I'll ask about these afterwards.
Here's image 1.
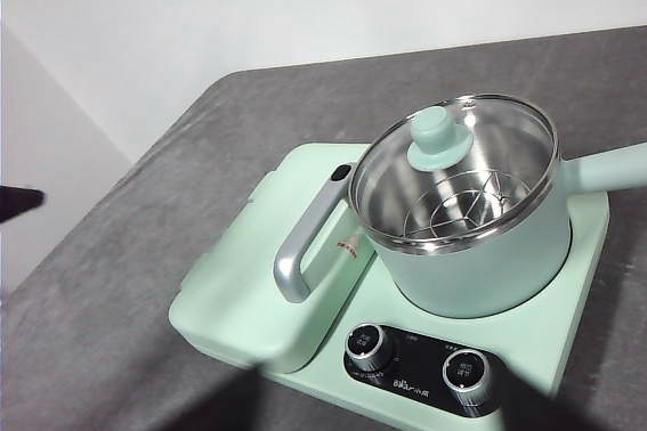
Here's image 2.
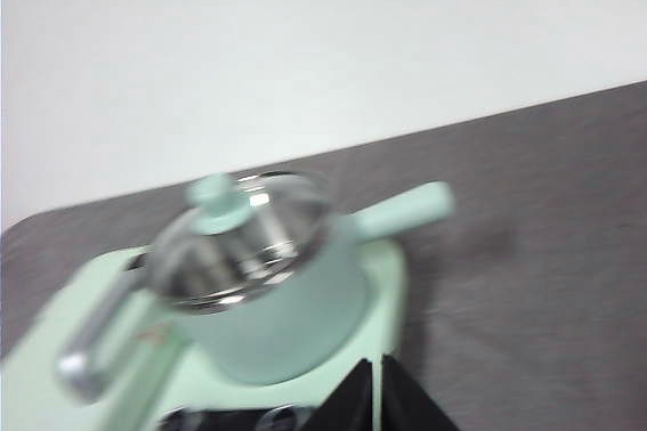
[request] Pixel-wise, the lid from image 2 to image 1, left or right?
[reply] Right.
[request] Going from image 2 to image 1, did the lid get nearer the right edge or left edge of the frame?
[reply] Right edge.
